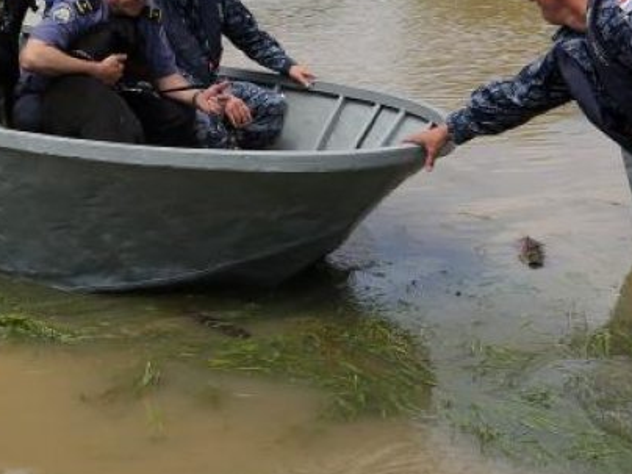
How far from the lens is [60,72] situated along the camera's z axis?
5.38 m

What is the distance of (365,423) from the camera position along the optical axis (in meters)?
4.76

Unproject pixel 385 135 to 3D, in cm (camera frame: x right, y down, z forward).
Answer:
(29, -42, 604)

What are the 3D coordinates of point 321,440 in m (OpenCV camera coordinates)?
(0.01, 0.64, 4.63)

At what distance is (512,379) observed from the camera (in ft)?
16.9

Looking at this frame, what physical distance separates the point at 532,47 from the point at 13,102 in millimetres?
6333

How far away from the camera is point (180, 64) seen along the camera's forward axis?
6216 mm

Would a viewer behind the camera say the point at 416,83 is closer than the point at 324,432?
No

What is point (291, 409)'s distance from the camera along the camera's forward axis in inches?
190

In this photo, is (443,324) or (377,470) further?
(443,324)

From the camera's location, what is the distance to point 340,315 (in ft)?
18.8

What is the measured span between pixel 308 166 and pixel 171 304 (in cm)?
100

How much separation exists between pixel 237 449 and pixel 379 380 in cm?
70

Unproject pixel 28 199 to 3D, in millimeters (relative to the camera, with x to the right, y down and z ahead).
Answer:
(-1096, -141, 5451)

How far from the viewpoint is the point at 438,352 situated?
5.42 meters

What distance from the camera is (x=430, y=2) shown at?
14041 mm

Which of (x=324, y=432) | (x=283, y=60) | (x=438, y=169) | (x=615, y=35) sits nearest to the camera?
(x=615, y=35)

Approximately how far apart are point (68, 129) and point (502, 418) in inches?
77.7

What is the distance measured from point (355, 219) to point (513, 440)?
119 centimetres

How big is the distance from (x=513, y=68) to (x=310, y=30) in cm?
226

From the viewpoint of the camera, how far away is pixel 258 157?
4959mm

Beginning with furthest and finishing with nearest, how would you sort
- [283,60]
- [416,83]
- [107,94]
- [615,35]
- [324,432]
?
[416,83] → [283,60] → [107,94] → [324,432] → [615,35]

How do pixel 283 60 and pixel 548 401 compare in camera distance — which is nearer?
pixel 548 401
